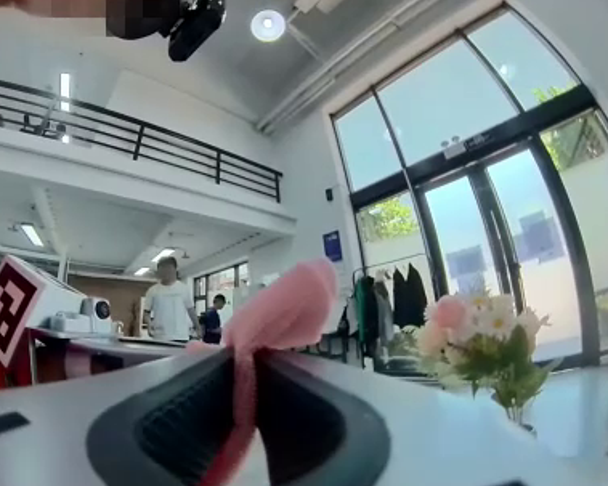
depth reading for pixel <299, 249>: 13.2 feet
farther from camera (pixel <230, 87> vs pixel <393, 137>): pixel <230, 87>
closest between pixel <236, 95> and pixel <350, 16>: pixel <350, 16>
estimated depth of pixel <172, 135>: 9.7 feet
pixel <238, 92> depth value: 14.3 feet
